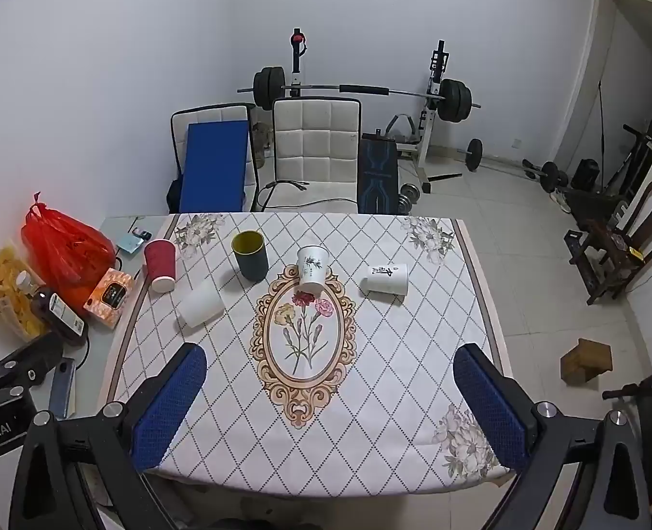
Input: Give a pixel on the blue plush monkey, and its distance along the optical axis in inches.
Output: Not in the image
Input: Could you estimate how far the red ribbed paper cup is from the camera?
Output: 25.3 inches
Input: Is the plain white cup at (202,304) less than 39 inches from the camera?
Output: Yes
